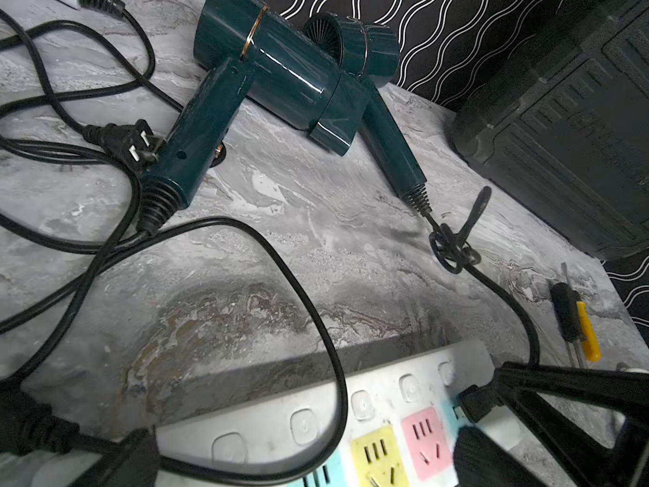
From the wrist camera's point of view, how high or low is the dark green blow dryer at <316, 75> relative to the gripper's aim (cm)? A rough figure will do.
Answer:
up by 10
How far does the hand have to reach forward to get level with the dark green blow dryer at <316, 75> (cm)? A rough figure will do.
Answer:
25
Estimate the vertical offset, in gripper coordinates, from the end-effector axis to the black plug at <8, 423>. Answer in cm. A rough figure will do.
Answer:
down by 2
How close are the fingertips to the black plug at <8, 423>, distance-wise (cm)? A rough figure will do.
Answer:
12
